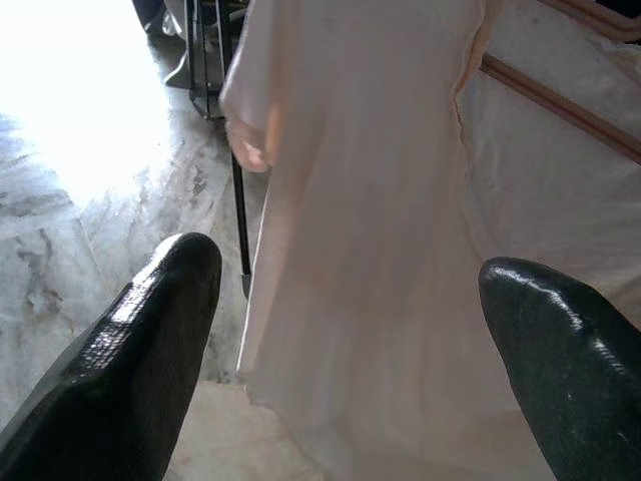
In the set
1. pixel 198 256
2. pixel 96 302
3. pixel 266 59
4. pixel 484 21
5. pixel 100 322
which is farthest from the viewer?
pixel 96 302

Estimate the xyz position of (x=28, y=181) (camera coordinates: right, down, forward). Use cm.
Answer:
(-70.8, -13.7, 96.2)

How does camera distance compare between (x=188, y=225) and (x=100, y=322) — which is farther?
(x=188, y=225)

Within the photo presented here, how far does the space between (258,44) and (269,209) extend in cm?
13.8

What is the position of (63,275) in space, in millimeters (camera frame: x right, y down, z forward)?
(-535, 73, 825)

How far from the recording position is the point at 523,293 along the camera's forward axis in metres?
0.09

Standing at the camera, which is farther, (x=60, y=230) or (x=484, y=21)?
(x=60, y=230)

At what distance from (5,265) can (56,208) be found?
16.4cm

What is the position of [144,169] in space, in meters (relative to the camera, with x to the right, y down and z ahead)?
(-0.466, -0.180, 1.046)

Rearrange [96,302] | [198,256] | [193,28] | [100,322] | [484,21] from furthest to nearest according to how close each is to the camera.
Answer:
1. [193,28]
2. [96,302]
3. [484,21]
4. [198,256]
5. [100,322]

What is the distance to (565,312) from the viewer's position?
0.07 meters

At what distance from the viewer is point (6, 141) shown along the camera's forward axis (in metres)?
1.03

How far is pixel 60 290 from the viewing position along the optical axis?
804mm

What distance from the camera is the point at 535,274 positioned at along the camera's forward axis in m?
0.09

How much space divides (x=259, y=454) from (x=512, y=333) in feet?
2.27

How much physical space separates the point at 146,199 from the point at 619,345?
1044 millimetres

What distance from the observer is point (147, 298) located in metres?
0.07

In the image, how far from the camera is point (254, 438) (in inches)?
27.02

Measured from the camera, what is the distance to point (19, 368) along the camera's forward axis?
0.70 meters

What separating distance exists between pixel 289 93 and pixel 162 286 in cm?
25.6

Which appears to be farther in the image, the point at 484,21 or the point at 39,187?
the point at 39,187

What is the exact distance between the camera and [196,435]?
2.212 feet
